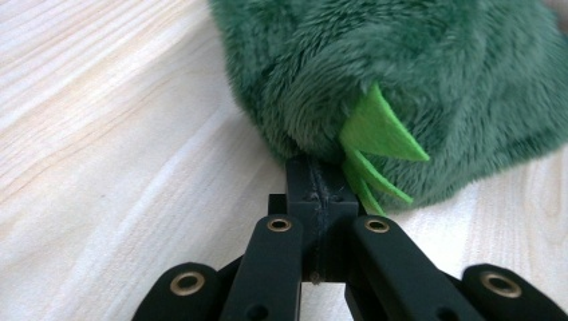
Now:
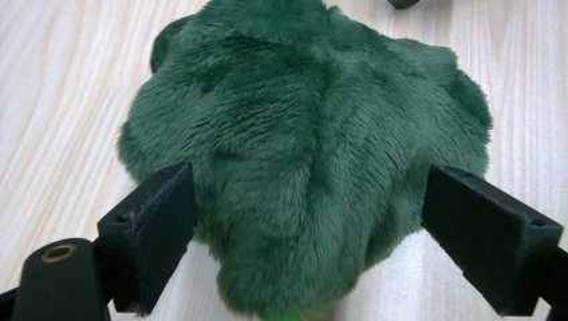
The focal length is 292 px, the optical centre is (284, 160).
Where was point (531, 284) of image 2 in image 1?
on the gripper
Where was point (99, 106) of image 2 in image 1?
out of view
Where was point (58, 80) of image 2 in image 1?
out of view
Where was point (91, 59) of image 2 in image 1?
out of view
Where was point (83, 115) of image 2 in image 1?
out of view
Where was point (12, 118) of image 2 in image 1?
out of view
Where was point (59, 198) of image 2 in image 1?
[73, 35]
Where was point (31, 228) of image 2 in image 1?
[24, 48]
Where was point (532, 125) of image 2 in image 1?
out of view
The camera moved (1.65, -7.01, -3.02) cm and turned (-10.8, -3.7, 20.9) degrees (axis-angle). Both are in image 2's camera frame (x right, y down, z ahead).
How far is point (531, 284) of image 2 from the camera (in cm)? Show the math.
In image 1: it moves with the camera, so can't triangulate
Depth ~ 6.5 cm
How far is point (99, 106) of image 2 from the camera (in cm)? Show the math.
In image 1: out of view, so can't triangulate
Depth ~ 18.6 cm
